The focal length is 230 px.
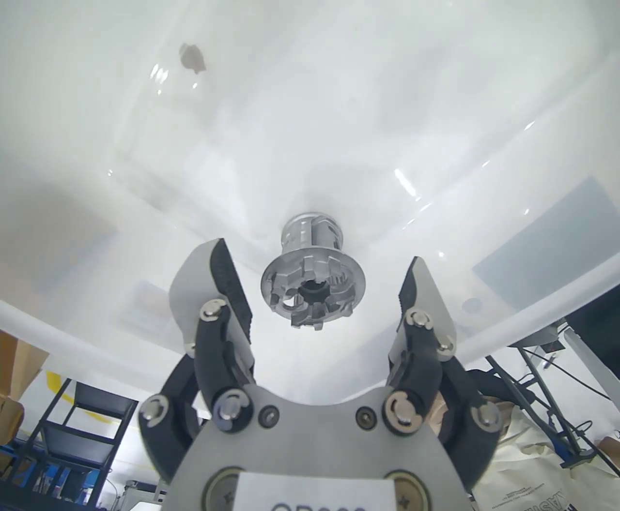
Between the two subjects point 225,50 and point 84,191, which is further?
point 84,191

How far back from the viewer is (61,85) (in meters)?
0.104

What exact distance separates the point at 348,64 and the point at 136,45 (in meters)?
0.099

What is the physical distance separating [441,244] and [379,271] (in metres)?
0.048

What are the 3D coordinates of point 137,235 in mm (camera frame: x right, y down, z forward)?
(-108, -14, 147)

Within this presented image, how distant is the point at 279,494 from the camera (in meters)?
0.046

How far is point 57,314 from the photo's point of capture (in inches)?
3.52

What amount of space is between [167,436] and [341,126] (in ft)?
0.483

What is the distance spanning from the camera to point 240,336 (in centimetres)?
8.7

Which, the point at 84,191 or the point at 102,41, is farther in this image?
the point at 84,191

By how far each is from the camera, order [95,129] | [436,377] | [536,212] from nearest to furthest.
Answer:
[436,377] → [95,129] → [536,212]

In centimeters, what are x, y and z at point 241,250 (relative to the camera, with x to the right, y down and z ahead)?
(-4.3, -0.5, 16.4)

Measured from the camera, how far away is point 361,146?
12.9 centimetres

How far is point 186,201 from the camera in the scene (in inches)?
5.58

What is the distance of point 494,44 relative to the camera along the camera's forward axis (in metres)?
0.101

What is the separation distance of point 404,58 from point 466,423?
149mm

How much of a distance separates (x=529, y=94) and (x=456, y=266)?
117 millimetres

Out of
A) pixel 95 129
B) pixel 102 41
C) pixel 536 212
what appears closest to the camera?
pixel 102 41

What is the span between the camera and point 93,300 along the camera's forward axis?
104mm

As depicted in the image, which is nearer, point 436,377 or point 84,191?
point 436,377

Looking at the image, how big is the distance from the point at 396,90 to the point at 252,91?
2.84 inches

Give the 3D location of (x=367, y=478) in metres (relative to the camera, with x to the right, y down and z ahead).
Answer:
(0.014, 0.049, 0.049)

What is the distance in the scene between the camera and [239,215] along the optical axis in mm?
148
